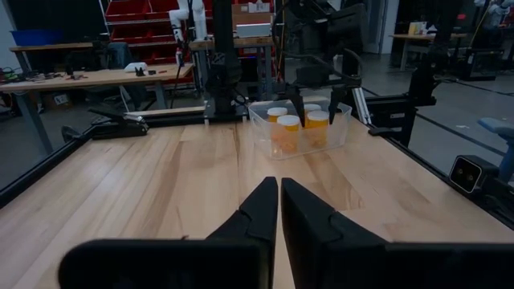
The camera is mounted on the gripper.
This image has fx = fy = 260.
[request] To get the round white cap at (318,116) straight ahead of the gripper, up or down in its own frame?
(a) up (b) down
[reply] b
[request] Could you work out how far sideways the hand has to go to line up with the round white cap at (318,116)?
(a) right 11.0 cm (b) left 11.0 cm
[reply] a
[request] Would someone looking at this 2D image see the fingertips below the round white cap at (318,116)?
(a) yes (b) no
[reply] a
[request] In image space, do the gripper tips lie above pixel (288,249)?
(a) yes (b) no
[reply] a
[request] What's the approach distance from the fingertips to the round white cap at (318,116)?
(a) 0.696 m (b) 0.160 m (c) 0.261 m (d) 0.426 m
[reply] d
